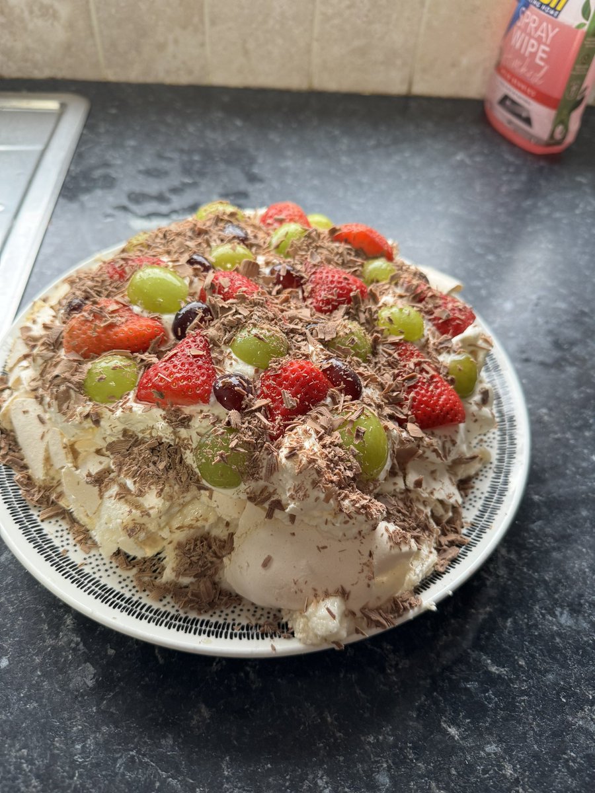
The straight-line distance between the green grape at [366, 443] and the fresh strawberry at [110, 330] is 11 centimeters.
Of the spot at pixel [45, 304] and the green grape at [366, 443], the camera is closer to the green grape at [366, 443].
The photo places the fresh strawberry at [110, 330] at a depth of 40 centimeters.
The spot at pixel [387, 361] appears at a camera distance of 41 centimeters.
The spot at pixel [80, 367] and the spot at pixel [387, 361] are 12 centimeters apart.
